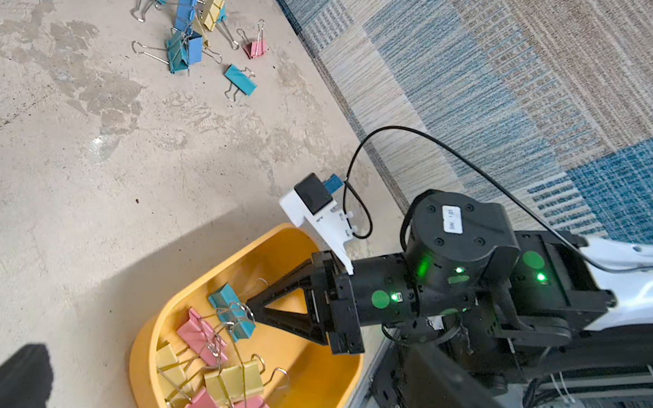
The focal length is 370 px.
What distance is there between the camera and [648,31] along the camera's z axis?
2.024ft

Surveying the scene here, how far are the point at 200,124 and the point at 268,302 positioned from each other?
0.743 feet

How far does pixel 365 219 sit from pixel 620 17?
445 millimetres

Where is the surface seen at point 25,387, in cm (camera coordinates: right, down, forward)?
(-6.6, 3.9, 7.5)

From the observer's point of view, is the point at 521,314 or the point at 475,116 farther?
the point at 475,116

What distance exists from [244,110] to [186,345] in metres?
0.322

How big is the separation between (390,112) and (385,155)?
0.086 meters

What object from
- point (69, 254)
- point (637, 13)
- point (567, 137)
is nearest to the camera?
point (69, 254)

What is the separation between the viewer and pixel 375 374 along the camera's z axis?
1.797ft

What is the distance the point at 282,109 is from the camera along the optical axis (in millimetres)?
622

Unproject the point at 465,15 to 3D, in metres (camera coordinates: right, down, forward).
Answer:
(0.233, -0.308, 0.690)

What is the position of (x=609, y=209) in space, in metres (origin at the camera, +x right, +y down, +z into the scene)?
(0.424, -0.002, 0.718)

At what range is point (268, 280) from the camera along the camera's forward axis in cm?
45.9

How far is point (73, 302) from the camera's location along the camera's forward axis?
0.281 metres

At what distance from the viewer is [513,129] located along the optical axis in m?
0.727

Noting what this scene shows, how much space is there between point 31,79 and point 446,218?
0.398m

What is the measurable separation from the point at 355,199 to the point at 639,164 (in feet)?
1.323

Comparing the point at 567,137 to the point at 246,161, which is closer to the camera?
the point at 246,161

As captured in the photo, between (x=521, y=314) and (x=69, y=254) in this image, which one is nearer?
(x=69, y=254)

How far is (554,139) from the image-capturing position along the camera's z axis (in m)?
0.709

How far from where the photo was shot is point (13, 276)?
0.819 ft

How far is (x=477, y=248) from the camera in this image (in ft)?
1.073

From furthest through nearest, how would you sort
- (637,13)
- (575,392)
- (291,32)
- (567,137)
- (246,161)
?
(575,392) > (291,32) > (567,137) > (637,13) > (246,161)
